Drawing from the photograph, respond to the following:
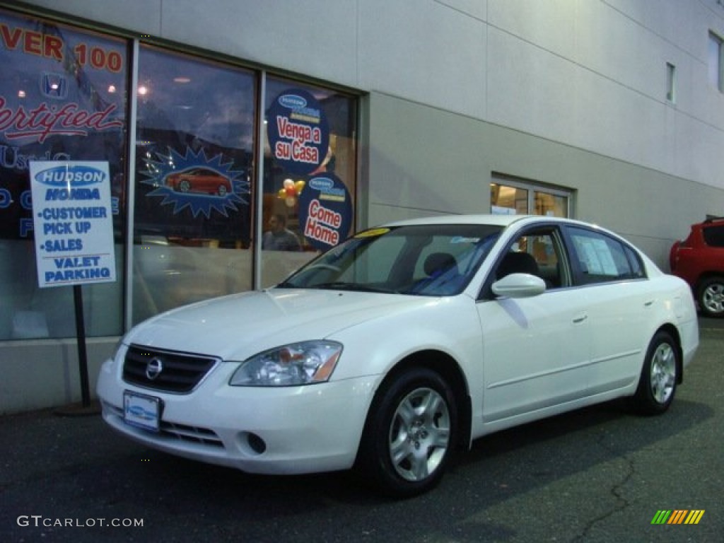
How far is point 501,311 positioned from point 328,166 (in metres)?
4.59

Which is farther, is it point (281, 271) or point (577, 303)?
point (281, 271)

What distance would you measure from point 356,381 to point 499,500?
3.51 ft

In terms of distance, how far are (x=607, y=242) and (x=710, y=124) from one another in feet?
41.0

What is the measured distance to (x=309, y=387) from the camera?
10.8 feet

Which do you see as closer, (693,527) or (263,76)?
(693,527)

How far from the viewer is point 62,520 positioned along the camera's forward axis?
353 centimetres

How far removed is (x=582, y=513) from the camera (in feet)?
11.8

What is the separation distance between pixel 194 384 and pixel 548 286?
8.09 feet

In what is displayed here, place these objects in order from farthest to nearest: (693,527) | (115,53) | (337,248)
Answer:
(115,53) > (337,248) > (693,527)

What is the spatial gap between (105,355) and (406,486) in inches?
144

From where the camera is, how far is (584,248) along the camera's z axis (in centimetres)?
518

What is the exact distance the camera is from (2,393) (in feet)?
18.5

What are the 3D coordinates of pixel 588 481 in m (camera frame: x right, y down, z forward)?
(1.29, 1.20, 4.08)

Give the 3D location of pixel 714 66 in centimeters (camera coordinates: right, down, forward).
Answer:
(820, -476, 1669)

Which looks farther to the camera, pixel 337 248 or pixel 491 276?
pixel 337 248

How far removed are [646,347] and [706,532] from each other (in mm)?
2148

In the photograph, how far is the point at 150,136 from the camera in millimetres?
6758

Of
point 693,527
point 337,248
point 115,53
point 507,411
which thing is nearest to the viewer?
point 693,527

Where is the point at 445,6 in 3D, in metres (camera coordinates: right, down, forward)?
(1.11, -3.51, 9.47)

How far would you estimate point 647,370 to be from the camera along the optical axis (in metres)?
5.41

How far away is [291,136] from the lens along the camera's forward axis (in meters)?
7.98

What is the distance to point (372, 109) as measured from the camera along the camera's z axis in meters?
8.52
